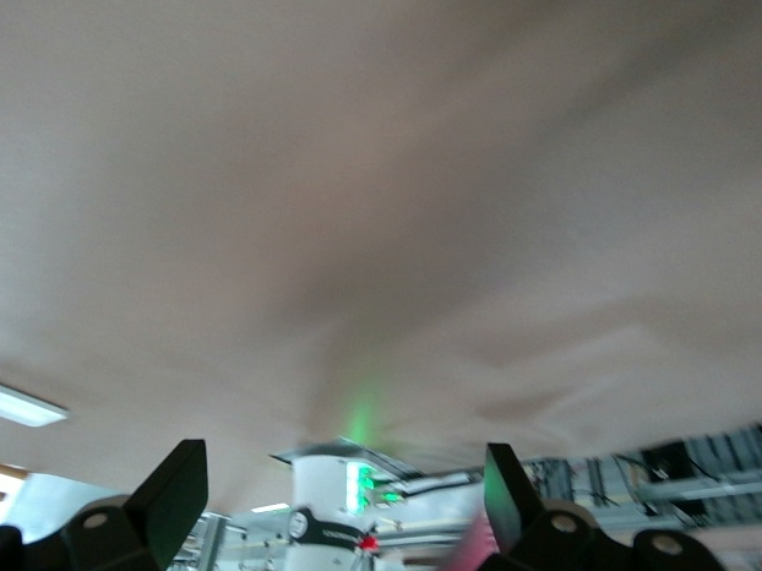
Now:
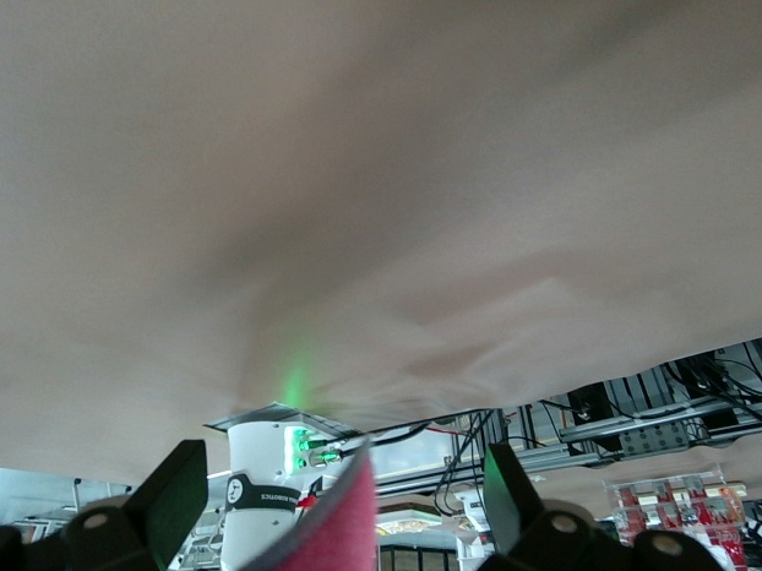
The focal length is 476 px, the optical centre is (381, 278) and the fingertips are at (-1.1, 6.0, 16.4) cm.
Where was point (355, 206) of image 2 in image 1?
[439, 246]
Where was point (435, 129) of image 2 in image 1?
[524, 171]
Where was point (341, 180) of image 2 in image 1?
[426, 220]
